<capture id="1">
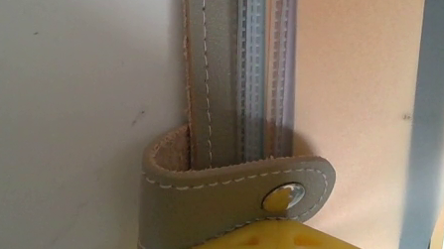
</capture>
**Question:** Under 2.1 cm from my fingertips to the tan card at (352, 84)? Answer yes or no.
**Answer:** No

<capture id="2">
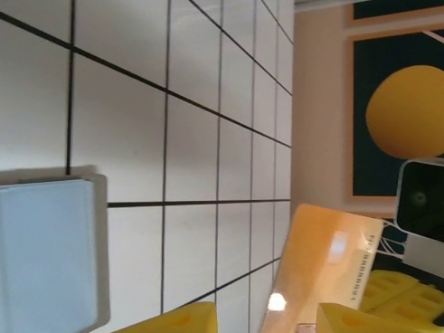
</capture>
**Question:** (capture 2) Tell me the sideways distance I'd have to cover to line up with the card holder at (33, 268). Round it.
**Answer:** About 13 cm left, I think.

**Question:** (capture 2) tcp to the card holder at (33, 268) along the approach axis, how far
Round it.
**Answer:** Estimated 8 cm.

